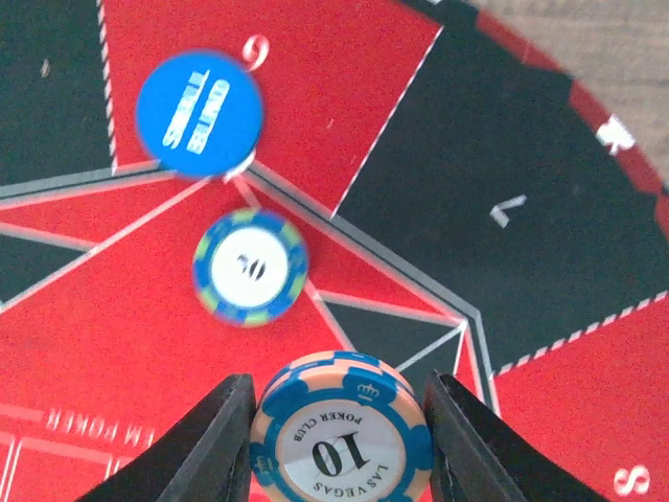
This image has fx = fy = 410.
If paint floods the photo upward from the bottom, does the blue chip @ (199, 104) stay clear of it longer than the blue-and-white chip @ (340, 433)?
Yes.

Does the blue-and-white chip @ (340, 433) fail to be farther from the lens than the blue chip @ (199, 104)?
Yes.

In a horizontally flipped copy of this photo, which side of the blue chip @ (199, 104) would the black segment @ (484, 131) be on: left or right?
Left.

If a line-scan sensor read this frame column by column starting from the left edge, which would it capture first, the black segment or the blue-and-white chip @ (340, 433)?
The blue-and-white chip.

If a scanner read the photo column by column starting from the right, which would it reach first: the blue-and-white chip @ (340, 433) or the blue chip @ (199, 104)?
The blue-and-white chip.

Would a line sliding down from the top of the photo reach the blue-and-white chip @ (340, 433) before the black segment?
No.

